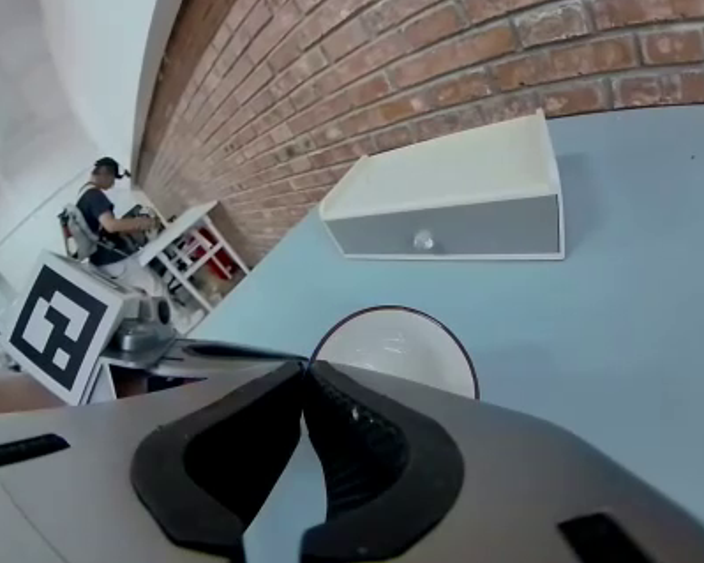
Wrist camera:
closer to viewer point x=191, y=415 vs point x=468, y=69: Point x=191, y=415.
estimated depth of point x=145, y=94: 80.8 cm.
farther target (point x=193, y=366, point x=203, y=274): Point x=203, y=274.
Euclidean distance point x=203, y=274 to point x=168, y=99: 178.8 cm.
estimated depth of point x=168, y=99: 89.1 cm.
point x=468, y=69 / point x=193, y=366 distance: 54.1 cm.
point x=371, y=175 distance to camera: 32.1 cm.
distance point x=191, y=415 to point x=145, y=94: 145.4 cm.
